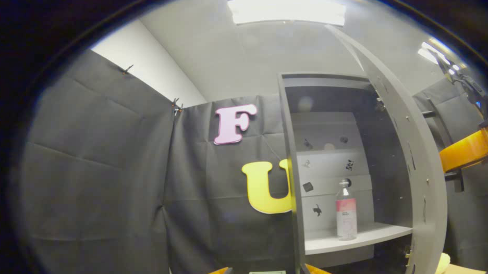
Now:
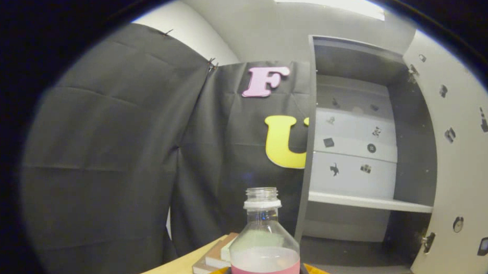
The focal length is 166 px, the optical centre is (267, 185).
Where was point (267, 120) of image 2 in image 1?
[243, 168]
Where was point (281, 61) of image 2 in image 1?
[246, 96]
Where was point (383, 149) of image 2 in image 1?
[358, 181]
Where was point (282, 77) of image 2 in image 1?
[250, 117]
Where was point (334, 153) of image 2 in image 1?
[315, 196]
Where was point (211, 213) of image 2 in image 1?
[210, 265]
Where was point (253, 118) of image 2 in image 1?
[230, 168]
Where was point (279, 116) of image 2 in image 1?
[254, 163]
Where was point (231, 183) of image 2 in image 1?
[223, 237]
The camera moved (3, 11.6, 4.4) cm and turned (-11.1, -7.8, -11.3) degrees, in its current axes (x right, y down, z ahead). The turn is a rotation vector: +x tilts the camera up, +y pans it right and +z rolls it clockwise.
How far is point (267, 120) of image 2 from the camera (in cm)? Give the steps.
In image 1: (243, 168)
Lens distortion: too large to triangulate
Depth ≈ 88.1 cm
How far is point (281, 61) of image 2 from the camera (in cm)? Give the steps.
In image 1: (246, 96)
Lens distortion: too large to triangulate
Depth ≈ 92.5 cm
